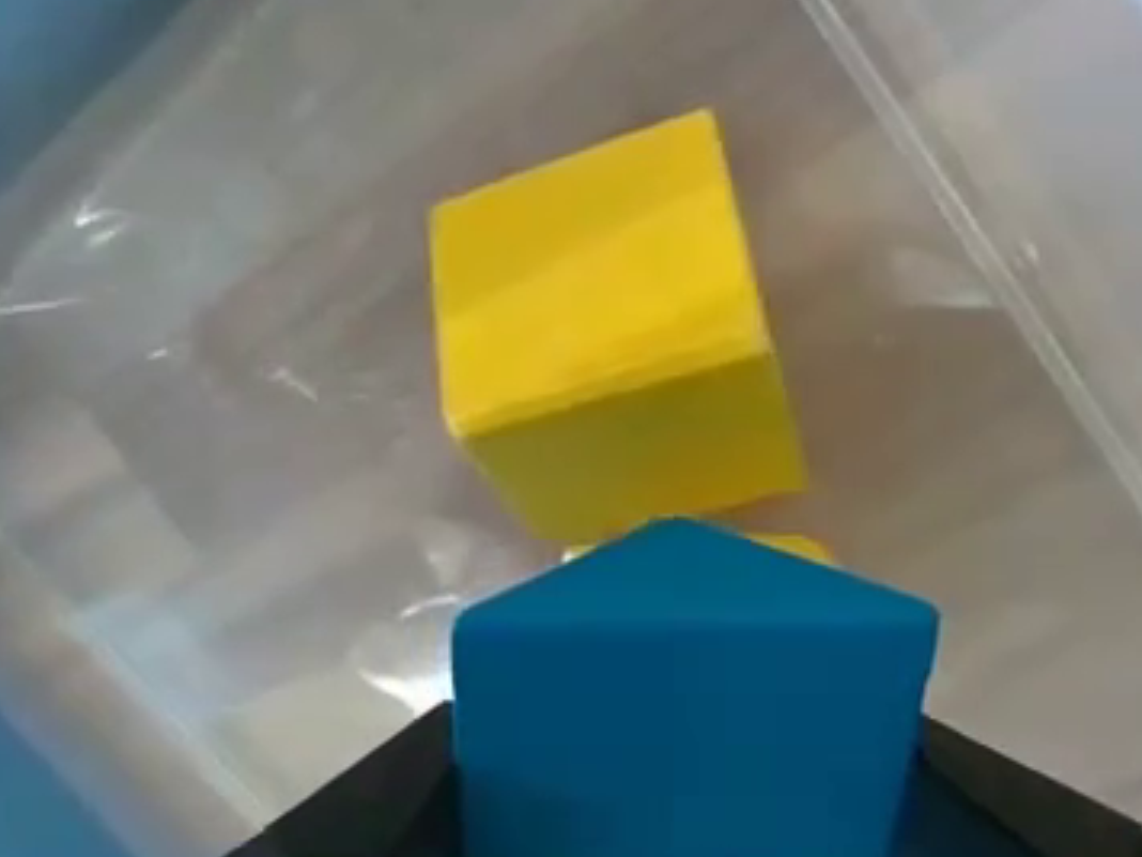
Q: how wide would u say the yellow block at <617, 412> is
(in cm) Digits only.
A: 2.9
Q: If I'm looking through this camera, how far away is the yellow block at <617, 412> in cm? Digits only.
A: 9.3
